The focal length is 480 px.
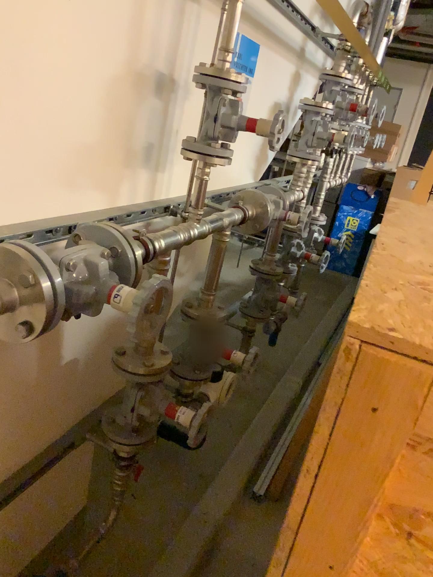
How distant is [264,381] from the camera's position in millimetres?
2975

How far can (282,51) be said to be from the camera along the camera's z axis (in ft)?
6.98

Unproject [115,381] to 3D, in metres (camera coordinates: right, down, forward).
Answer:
(-0.34, 0.33, 1.60)

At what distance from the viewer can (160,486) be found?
2.06 meters

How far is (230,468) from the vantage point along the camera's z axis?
2115mm

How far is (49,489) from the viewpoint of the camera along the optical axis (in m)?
1.49

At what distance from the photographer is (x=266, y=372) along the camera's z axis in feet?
10.0

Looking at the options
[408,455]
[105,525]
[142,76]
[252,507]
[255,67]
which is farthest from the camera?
[252,507]

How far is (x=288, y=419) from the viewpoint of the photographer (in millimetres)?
2492

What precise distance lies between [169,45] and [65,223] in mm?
585

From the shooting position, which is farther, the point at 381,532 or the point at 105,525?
the point at 105,525

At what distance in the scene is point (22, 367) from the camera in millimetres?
1185

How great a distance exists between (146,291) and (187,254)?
1.04m

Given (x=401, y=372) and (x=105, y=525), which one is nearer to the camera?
(x=401, y=372)

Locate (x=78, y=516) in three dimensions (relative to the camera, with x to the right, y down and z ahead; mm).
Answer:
(-471, 807, 1658)

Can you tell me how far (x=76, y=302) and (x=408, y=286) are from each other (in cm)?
54

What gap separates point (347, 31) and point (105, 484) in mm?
1724

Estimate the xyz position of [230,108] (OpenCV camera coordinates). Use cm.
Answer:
(4, -44, 121)

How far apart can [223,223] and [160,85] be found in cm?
44

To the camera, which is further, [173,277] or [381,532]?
[173,277]

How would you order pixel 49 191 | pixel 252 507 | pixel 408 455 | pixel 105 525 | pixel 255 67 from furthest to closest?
pixel 252 507
pixel 255 67
pixel 105 525
pixel 49 191
pixel 408 455

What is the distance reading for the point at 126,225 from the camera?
1190 mm

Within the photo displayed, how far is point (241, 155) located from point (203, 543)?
1554 mm
